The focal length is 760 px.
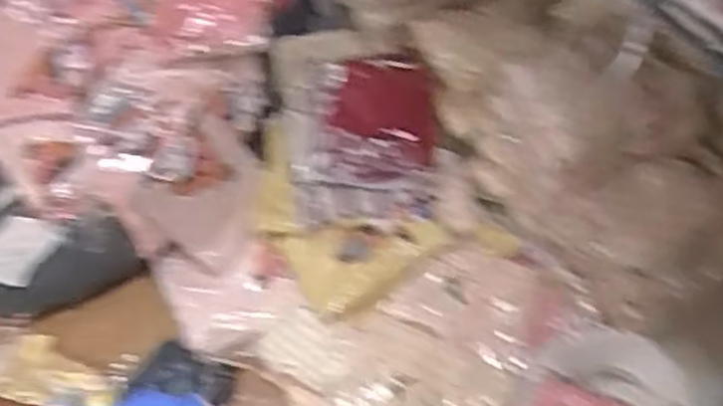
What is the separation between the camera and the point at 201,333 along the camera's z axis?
1503 mm

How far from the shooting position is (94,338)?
151.0 centimetres

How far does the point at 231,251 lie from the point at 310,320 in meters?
0.249

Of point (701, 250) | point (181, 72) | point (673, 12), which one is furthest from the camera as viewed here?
point (181, 72)

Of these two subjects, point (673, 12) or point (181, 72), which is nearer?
point (673, 12)

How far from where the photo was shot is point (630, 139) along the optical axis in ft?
4.432

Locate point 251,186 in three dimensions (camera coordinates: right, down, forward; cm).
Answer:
(-22.6, -3.4, 156.5)

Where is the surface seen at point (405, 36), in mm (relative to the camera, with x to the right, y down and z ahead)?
(102, -386, 1762)

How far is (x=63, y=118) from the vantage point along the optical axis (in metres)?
1.529

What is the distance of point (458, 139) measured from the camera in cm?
160.7

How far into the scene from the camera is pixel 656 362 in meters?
1.288

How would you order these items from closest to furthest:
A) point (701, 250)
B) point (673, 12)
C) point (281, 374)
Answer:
point (673, 12)
point (701, 250)
point (281, 374)

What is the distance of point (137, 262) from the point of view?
153.0 cm

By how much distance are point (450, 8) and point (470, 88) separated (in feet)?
0.725

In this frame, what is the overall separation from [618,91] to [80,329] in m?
1.123

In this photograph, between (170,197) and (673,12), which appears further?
(170,197)

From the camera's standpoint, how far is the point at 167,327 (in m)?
1.519

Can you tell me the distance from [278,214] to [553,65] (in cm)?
60.9

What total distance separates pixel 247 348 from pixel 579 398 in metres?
0.615

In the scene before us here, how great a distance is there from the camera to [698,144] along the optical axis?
1.398m

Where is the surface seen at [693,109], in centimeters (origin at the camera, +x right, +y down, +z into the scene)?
(61.0, -17.1, 139.9)

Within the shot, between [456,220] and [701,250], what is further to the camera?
[456,220]

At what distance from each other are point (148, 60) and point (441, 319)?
0.831m
